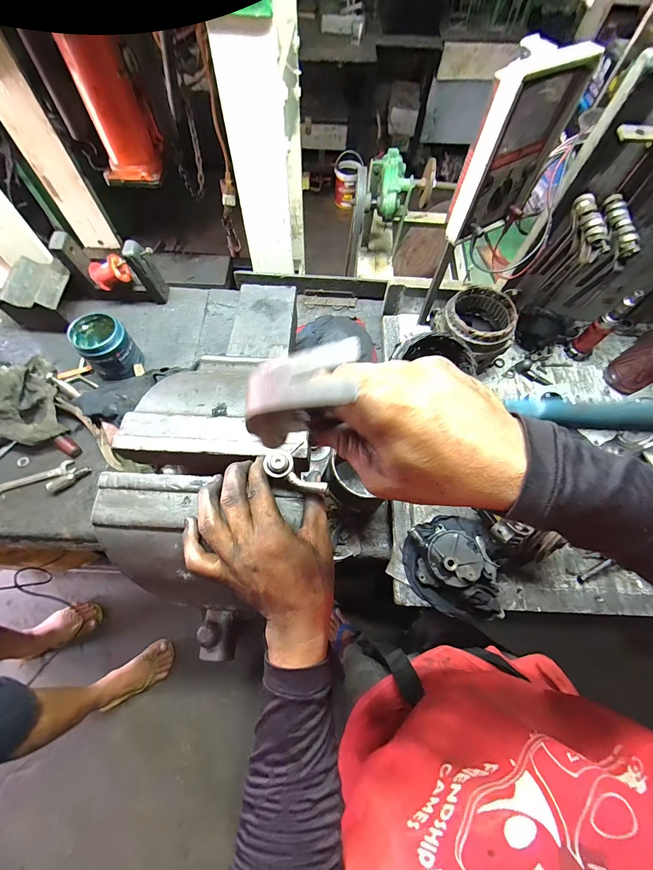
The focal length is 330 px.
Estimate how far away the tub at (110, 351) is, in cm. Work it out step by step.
Edges: (82, 316), (131, 377)
Real span: about 15.3 cm
Span in pixels = sqrt((131 - 82)^2 + (377 - 316)^2) = 78 px
Distance from the camera = focal length * real span / span in pixels = 330 * 15.3 / 78 = 64.7 cm
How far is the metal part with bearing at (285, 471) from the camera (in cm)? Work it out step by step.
Edges: (270, 451), (325, 496)
Real span: about 6.5 cm
Span in pixels = sqrt((325 - 270)^2 + (496 - 451)^2) = 71 px
Distance from the camera = focal length * real span / span in pixels = 330 * 6.5 / 71 = 30.2 cm
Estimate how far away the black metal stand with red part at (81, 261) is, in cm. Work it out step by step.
Edges: (52, 234), (167, 301)
Real span: about 28.0 cm
Span in pixels = sqrt((167 - 52)^2 + (301 - 234)^2) = 133 px
Distance from the camera = focal length * real span / span in pixels = 330 * 28.0 / 133 = 69.5 cm
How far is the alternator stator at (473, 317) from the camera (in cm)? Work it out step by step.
Edges: (448, 299), (512, 343)
Real span: about 14.2 cm
Span in pixels = sqrt((512 - 448)^2 + (343 - 299)^2) = 78 px
Distance from the camera = focal length * real span / span in pixels = 330 * 14.2 / 78 = 60.1 cm
